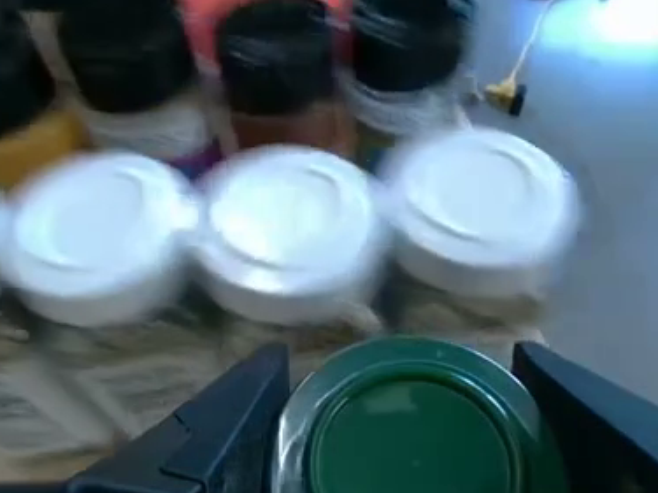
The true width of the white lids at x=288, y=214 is 4.2 cm.
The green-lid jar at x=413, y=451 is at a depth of 8.1 cm.
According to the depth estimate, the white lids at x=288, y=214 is 13.0 cm from the camera.
